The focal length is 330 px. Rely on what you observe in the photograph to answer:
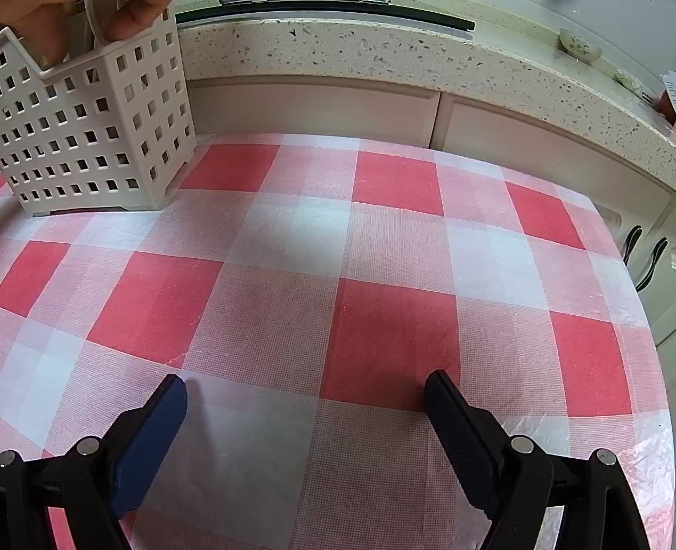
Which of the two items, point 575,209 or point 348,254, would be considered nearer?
point 348,254

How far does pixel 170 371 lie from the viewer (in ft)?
0.382

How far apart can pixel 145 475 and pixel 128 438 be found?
1.3 cm

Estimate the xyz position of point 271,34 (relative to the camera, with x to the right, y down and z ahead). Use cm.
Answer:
(-3.6, -14.6, 15.7)

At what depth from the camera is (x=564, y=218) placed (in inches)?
7.94

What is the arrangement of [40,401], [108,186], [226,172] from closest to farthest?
[40,401] → [108,186] → [226,172]

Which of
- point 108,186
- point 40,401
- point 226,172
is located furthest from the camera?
point 226,172

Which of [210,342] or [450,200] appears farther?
[450,200]

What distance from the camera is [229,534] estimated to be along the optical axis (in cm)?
8.0

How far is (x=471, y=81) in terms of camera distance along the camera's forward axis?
0.168 m

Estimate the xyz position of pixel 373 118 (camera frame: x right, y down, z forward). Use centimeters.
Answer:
(2.8, -11.5, 22.1)

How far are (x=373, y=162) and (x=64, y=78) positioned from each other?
7.84 inches

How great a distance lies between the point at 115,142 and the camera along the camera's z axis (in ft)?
0.446

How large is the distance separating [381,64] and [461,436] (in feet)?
0.637

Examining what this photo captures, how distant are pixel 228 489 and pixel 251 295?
8.3 centimetres

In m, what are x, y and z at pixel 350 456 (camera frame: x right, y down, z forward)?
(0.006, 0.063, 0.102)

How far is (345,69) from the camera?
0.174 meters

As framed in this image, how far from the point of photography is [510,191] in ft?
0.699

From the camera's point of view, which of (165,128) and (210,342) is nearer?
(210,342)

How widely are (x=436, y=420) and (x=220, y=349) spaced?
0.088 m

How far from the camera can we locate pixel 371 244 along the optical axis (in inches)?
6.55

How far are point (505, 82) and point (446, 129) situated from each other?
2.60 inches

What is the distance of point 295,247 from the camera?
163mm
